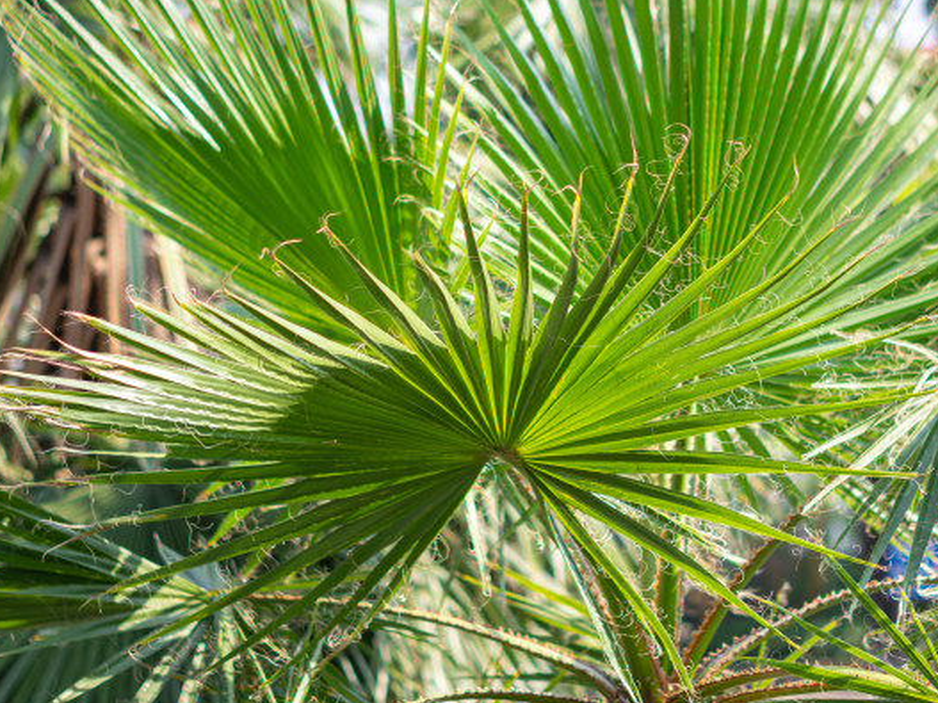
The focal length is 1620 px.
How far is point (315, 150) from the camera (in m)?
2.259
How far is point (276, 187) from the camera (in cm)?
227.5
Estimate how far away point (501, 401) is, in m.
1.791
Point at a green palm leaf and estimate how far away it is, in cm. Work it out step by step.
Location: (449, 415)
Edge pixels: (15, 408), (876, 401)
Span in the image = sqrt((876 - 15)**2 + (408 - 401)**2) = 861 px
Physical span ~ 95.2 cm
Depth = focal length * physical span / span in the image = 1620 * 95.2 / 861 = 179.1 cm
